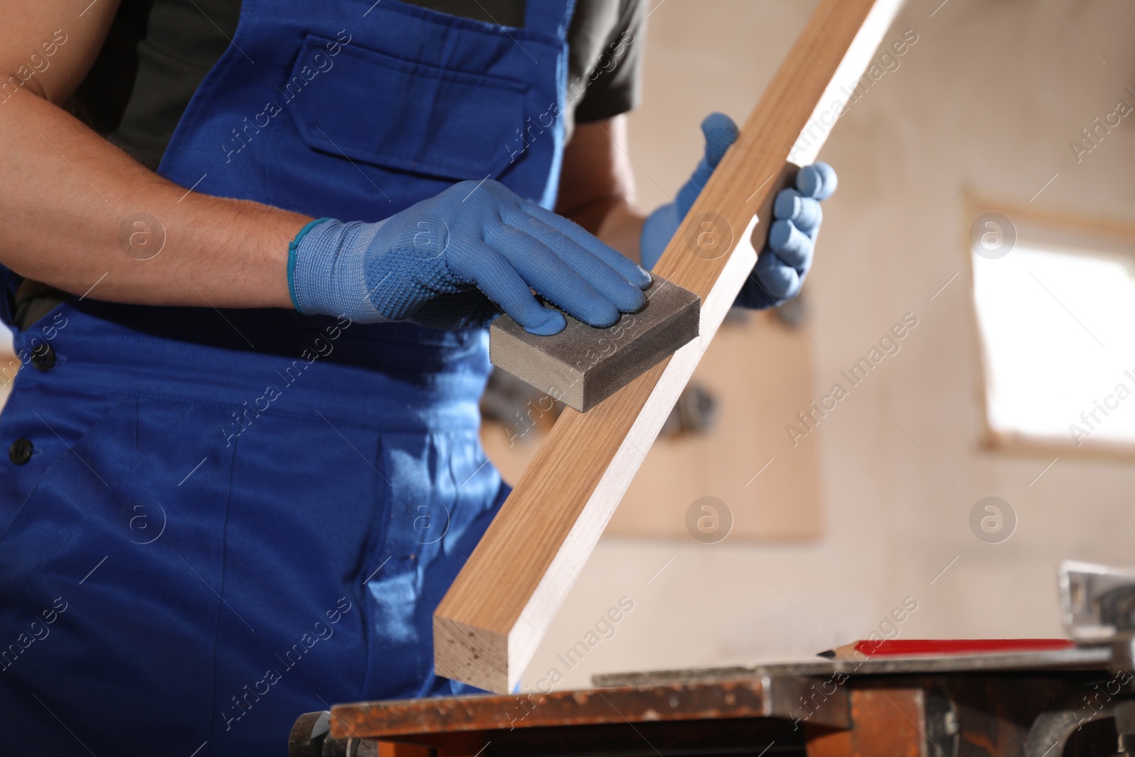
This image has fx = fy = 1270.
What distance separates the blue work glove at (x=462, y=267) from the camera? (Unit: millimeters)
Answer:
approx. 720 millimeters
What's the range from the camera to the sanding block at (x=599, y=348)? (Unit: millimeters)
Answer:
approx. 693 millimeters
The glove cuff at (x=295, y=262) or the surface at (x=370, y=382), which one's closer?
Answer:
the glove cuff at (x=295, y=262)
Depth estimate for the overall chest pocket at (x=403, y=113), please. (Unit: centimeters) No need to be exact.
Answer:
approx. 91 centimeters
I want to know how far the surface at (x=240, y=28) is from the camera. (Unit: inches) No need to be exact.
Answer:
approx. 34 inches
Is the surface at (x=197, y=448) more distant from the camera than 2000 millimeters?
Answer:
no
